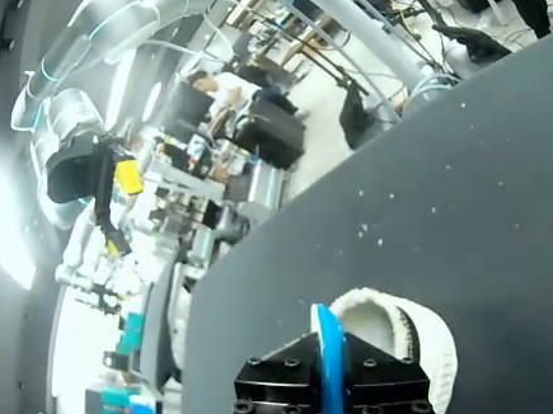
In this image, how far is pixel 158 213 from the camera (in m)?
3.82

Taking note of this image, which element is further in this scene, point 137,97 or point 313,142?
point 137,97

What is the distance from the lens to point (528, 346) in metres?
0.07

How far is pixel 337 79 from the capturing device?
1.18 metres

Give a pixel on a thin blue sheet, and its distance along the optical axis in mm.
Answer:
[329, 335], 95 mm

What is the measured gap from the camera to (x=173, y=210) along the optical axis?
3941 millimetres

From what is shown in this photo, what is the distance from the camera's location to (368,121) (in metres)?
1.03

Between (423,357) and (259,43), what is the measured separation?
4070mm

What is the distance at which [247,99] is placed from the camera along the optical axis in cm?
243.9

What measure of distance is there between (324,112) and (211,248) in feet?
6.81

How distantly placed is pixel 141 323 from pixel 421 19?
3.58 meters

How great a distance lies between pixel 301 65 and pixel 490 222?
3789 mm

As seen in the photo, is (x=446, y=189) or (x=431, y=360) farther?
(x=446, y=189)

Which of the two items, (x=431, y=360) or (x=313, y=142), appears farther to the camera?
(x=313, y=142)

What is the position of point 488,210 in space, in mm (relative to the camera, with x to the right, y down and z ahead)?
(128, -2, 127)

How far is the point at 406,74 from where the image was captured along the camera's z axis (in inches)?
31.49

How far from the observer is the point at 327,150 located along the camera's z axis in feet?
6.19

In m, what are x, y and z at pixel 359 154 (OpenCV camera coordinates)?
(0.086, -0.058, 0.275)
